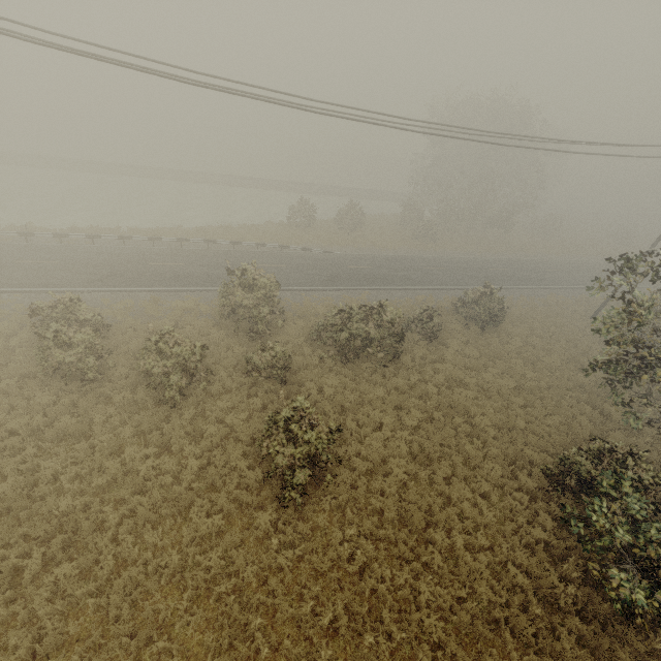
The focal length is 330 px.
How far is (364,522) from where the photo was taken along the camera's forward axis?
398 inches

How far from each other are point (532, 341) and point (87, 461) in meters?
24.3

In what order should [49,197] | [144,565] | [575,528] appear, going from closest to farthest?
1. [144,565]
2. [575,528]
3. [49,197]

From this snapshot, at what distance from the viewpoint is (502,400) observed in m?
16.3

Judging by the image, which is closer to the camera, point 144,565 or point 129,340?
point 144,565

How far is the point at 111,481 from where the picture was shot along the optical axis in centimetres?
1030

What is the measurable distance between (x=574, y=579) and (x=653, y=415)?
37.7 feet

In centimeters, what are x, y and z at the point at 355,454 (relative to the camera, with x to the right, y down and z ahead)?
(96, 472, 1253)

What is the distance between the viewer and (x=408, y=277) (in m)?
27.5

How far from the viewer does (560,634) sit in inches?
343

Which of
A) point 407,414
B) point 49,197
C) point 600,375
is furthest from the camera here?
point 49,197

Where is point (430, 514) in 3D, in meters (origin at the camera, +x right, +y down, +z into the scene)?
(3.31, 6.12, 10.98)

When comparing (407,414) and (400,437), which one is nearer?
(400,437)

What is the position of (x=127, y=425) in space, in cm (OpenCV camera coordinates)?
(-745, 347, 1212)

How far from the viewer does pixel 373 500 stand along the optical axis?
10.7 metres

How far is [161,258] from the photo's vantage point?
2394 centimetres

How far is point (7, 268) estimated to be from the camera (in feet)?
65.1

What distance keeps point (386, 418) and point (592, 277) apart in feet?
112

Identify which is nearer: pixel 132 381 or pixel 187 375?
pixel 132 381
